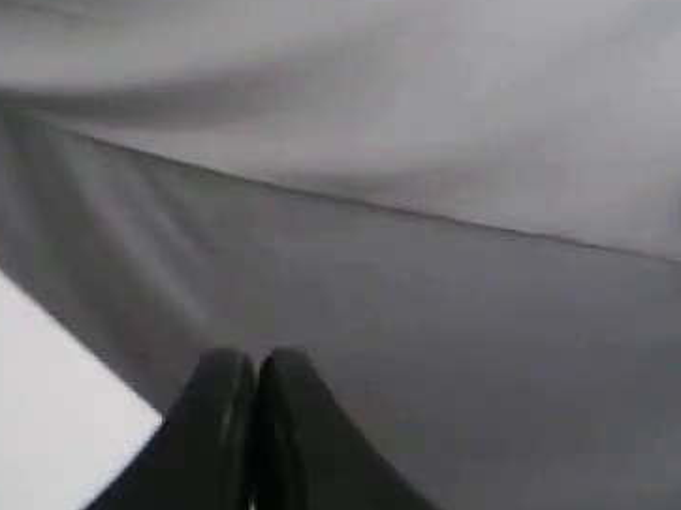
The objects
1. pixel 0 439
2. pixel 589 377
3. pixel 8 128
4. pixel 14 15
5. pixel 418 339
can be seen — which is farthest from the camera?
pixel 8 128

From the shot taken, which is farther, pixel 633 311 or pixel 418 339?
pixel 418 339

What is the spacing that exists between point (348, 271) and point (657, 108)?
0.46 meters

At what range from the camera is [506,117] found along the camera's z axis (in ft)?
3.65

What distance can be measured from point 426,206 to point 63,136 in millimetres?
622

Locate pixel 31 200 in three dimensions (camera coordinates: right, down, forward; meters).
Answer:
(-0.525, -0.092, 1.530)

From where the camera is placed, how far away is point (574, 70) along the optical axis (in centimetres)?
105.7

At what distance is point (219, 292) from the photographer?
1.43 m

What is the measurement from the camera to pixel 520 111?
3.617 ft

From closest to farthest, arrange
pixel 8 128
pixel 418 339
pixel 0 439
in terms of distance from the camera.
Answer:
pixel 0 439 < pixel 418 339 < pixel 8 128

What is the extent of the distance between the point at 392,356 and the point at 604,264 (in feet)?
1.09

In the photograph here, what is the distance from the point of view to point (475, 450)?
131.6 cm

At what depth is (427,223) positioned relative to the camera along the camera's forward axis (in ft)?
3.98

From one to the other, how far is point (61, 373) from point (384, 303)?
0.59 metres

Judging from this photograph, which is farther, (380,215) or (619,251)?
(380,215)

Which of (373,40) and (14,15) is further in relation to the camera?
(14,15)

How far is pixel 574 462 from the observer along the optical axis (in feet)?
4.09

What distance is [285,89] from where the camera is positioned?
1232 millimetres

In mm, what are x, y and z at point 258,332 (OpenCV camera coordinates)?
(-126, 118, 1423)

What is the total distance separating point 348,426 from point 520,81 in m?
1.04

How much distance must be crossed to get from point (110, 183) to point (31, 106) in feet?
0.59

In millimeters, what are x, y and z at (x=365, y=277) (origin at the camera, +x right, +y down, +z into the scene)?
(34, 31, 1292)

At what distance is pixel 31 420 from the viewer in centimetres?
73.2
